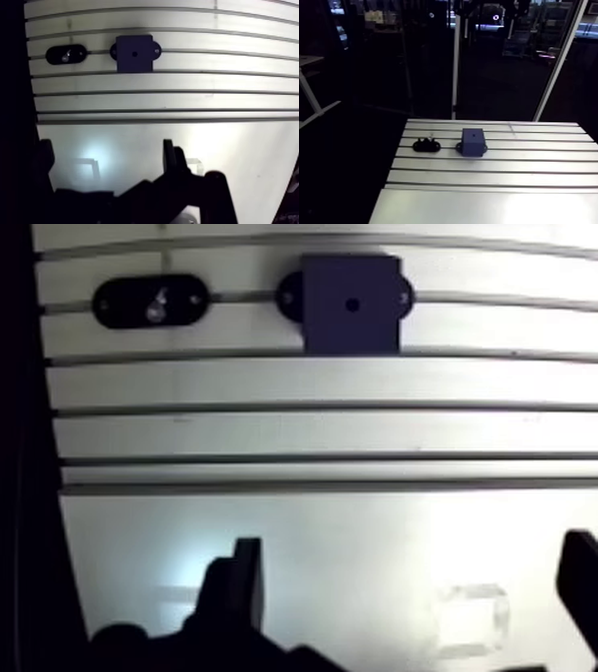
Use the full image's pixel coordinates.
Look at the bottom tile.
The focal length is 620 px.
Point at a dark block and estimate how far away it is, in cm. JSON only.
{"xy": [377, 277], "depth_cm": 44.5}
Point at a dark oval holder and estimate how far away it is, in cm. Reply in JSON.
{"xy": [117, 304], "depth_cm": 50.0}
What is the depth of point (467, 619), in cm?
63.4
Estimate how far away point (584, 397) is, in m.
0.554
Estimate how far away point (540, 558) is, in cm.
60.8
